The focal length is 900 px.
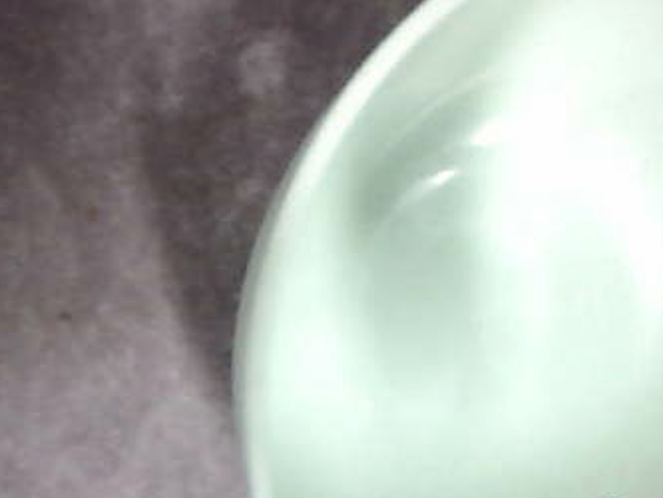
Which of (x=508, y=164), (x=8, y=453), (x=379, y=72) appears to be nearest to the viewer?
(x=379, y=72)

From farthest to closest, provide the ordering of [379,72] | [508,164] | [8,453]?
[508,164] > [8,453] > [379,72]

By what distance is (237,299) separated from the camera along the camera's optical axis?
0.172 m

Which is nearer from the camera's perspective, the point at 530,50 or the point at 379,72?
the point at 379,72

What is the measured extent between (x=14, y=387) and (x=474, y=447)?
9.1 centimetres

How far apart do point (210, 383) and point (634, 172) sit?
9.5cm

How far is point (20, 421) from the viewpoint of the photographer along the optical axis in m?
0.157

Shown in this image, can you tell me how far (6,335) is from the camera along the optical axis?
157 millimetres

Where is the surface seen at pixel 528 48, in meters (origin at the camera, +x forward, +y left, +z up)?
(0.163, -0.034, 0.034)

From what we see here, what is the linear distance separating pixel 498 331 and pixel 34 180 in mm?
96

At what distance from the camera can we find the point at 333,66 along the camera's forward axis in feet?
0.585

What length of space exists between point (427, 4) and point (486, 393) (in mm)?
89

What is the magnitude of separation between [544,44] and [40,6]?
88 mm

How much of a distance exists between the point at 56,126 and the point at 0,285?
0.030 metres

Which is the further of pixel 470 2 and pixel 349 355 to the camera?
pixel 349 355

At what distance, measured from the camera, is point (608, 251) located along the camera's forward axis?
195mm

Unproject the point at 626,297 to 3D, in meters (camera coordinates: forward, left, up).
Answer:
(0.199, -0.063, -0.011)

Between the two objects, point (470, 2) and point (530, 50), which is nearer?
point (470, 2)

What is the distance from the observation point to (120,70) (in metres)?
0.164

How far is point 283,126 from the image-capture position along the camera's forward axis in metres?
0.175

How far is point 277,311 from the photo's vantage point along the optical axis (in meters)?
0.121

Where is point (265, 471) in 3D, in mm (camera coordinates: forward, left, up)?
(120, 9, -30)

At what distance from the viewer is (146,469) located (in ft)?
0.543
